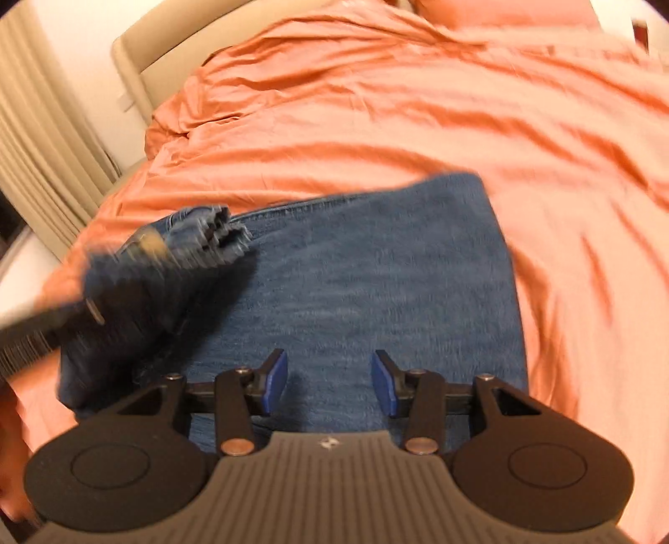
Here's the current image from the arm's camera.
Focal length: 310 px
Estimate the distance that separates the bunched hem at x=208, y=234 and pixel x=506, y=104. approx. 0.364 metres
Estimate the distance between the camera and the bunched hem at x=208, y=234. approx. 0.219 metres
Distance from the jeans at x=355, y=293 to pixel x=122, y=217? approx. 0.501 metres
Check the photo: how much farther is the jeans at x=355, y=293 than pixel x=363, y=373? approx. 0.040 metres
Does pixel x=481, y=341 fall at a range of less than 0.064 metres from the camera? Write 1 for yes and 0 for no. 0
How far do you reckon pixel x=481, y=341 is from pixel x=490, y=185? approx. 0.147 metres
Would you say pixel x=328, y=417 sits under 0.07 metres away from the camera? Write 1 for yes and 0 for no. 0
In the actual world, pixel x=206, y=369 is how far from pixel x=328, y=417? approx. 0.089 metres
